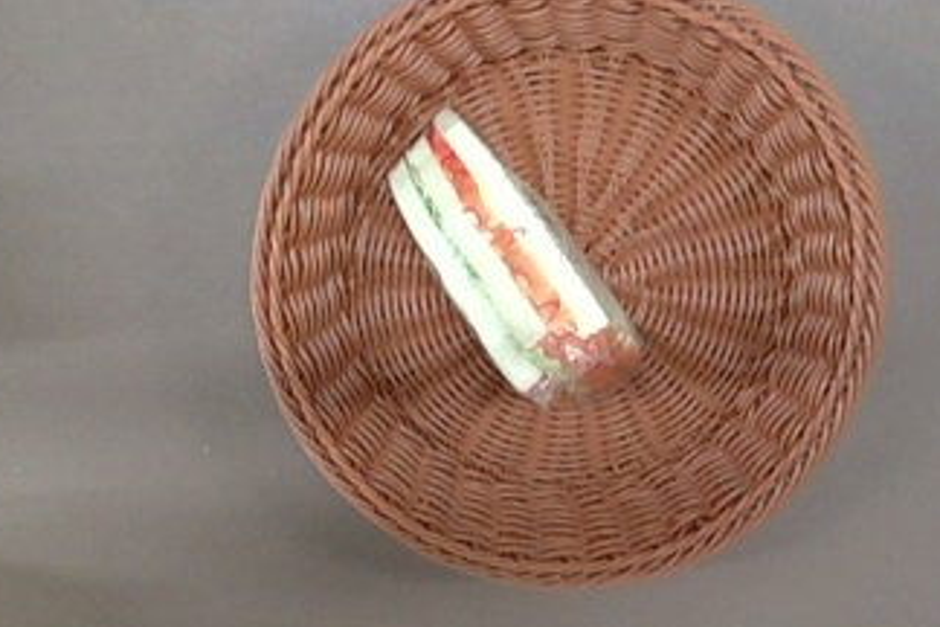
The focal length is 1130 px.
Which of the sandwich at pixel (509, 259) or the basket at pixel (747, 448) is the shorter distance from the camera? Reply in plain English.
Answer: Pretty sure it's the sandwich.
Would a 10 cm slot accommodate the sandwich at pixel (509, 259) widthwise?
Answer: Yes
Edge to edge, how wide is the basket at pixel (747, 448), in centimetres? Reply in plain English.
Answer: I'd put it at 29.1 cm.
